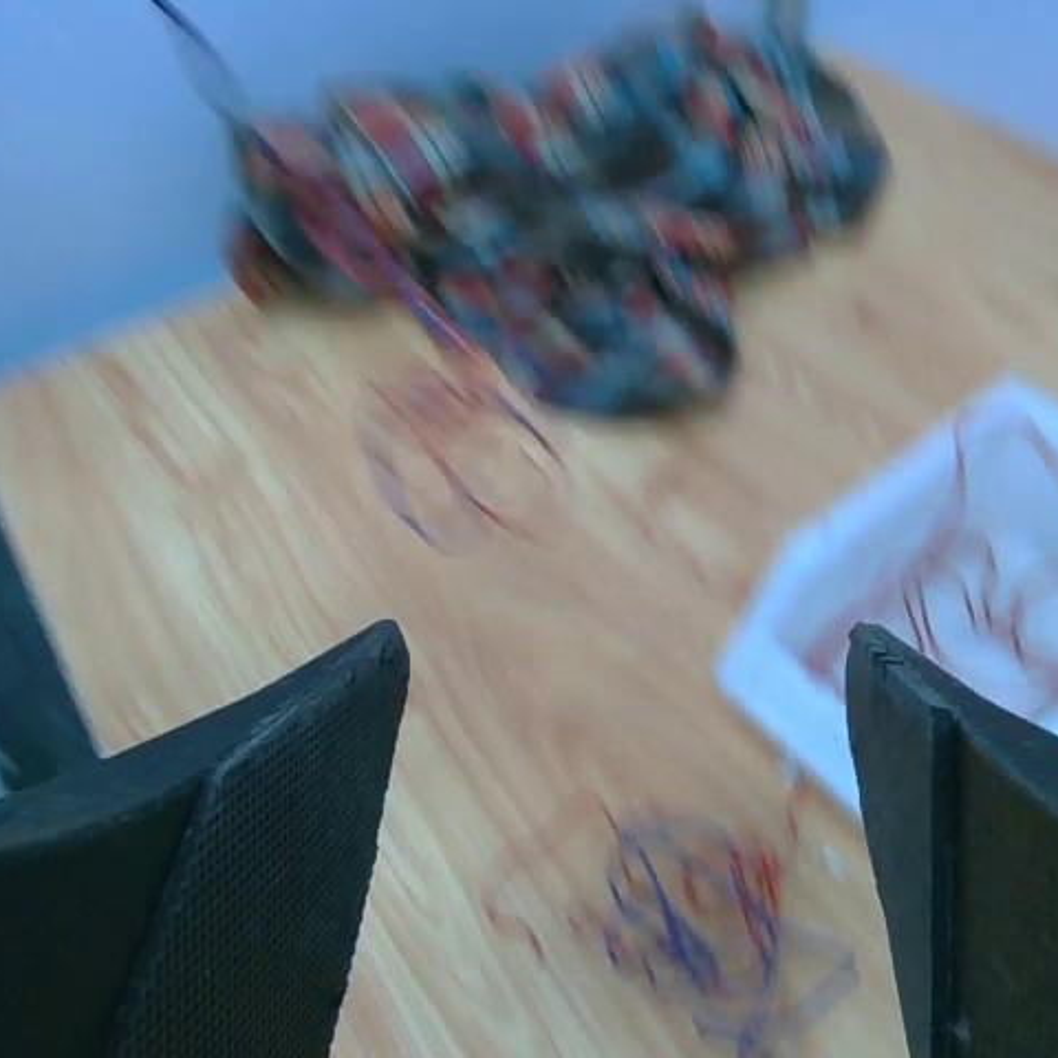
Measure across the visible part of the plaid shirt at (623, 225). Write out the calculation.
Real size ≈ 38.4 cm
Edges: (317, 295), (885, 167)
Apparent size = √((885 - 317)² + (295 - 167)²) = 582 px
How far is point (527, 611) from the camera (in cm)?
44.4
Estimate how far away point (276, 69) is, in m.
0.60
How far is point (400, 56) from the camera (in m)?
0.64
